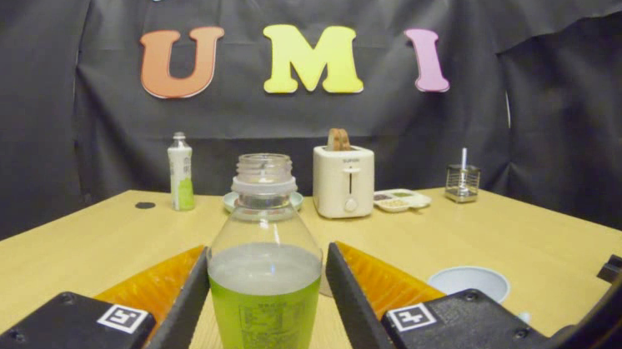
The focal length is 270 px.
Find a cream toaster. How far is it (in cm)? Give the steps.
Position in the image: (341, 167)
Endpoints: (313, 181), (373, 181)
Size in pixels = 373 - 313 = 60 px
True size: about 13.6 cm
Depth = focal length * true size / size in pixels = 270 * 13.6 / 60 = 61.2 cm
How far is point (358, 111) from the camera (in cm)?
87.8
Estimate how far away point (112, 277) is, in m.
0.264
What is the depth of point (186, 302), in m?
0.088
